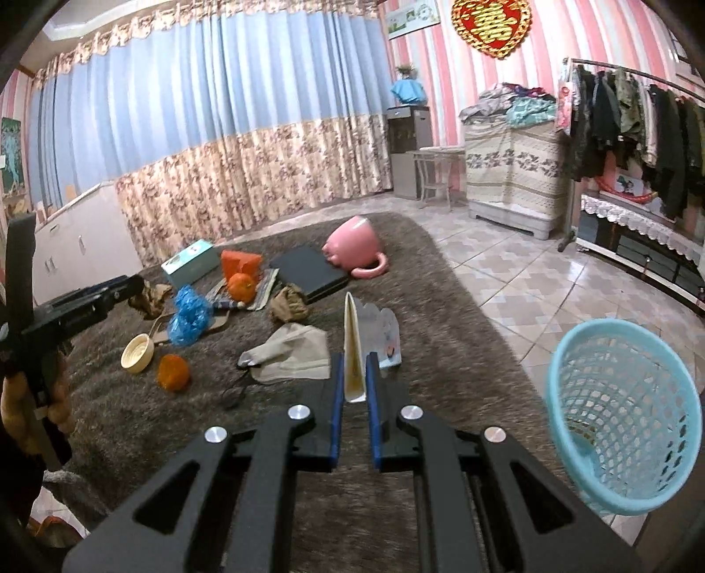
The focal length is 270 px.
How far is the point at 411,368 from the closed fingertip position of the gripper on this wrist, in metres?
0.125

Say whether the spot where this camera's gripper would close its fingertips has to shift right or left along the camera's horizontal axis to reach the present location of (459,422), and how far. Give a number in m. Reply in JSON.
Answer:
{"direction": "right", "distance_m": 0.083}

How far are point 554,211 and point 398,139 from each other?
5.779 feet

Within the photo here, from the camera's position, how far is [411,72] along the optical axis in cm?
216.9

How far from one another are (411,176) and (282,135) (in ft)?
4.444

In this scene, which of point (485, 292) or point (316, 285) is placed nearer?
point (316, 285)

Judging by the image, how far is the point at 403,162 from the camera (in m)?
2.597

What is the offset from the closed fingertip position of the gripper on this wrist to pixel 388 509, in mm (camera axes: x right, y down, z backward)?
(23, 112, -9)

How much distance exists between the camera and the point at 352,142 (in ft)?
8.407

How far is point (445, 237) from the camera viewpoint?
5.769ft

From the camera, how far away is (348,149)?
2595 millimetres

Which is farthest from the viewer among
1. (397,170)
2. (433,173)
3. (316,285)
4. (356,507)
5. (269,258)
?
(397,170)

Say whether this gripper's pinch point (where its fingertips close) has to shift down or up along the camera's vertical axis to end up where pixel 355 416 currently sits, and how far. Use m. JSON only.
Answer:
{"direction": "down", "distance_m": 0.068}

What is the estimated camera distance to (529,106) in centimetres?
120.8

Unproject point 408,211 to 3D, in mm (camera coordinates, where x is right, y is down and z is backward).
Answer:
(499, -704, -2353)

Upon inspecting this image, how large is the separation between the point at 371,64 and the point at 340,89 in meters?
0.542

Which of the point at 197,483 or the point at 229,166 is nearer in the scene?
the point at 197,483

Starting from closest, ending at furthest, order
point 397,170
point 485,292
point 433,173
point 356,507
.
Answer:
point 356,507 < point 485,292 < point 433,173 < point 397,170

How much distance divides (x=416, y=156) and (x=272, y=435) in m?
2.795

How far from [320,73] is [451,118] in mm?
1393

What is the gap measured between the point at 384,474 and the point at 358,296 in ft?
0.734

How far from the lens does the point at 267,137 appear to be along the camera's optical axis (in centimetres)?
215.1

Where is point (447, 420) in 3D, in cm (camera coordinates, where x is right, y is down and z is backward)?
(7.4, 10.3, -18.9)

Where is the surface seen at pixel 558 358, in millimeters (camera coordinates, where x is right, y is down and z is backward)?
(205, 68, -208)

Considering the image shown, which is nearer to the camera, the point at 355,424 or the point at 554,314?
the point at 355,424

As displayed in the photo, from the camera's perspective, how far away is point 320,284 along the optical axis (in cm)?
37.0

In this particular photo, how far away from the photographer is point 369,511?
13.8 centimetres
